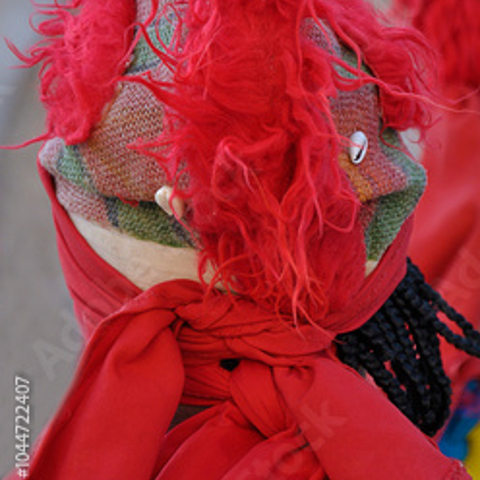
**What depth would a depth sensor at the camera report for the woven mask fabric at (138, 122)? Round it. Tell me briefly.**
Somewhere near 33in.

**Estimate the camera's range to the black braided tassel at (413, 349). Round it. Answer in a sentence.**
I'd say 37in.

